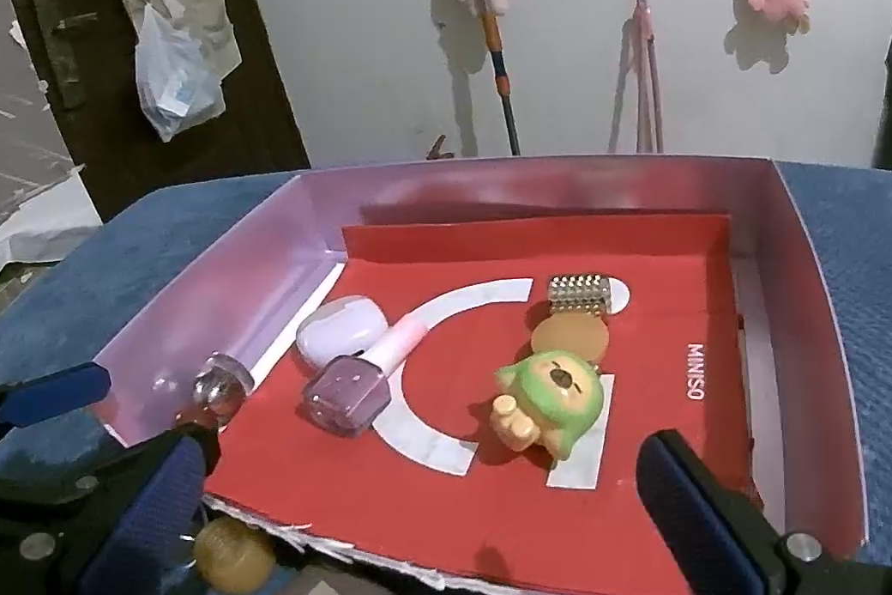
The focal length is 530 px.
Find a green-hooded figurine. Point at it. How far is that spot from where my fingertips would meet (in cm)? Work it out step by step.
Where the fingertips would meet: pixel (422, 430), depth ≈ 12.9 cm
Green-hooded figurine: pixel (547, 403), depth ≈ 19.6 cm
Forward = object depth - fingertip depth = 19.6 - 12.9 = 6.7 cm
Right of the fingertips ≈ 4.9 cm
Down from the fingertips ≈ 0.9 cm
Distance = √(forward² + right² + down²) = √(6.7² + 4.9² + 0.9²) = 8.3 cm
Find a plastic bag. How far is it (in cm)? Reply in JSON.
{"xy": [181, 93], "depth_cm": 99.0}
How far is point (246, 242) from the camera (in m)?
0.33
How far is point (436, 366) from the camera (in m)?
0.28
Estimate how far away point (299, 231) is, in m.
0.38
